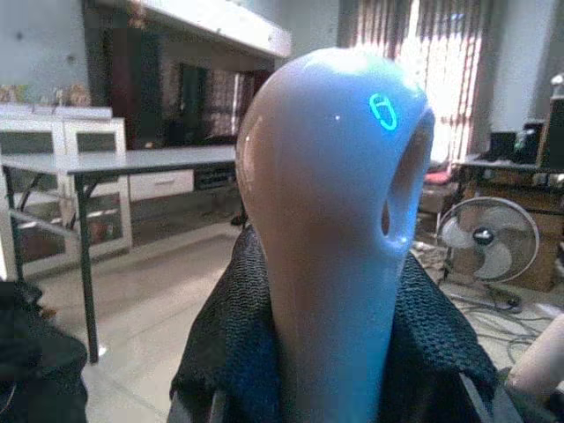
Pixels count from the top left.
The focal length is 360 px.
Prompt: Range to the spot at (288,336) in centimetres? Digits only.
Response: 6.1

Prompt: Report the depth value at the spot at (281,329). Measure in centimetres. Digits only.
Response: 6.2

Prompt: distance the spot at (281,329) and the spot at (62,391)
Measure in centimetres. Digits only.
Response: 106.3

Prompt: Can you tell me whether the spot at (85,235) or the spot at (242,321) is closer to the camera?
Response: spot at (242,321)

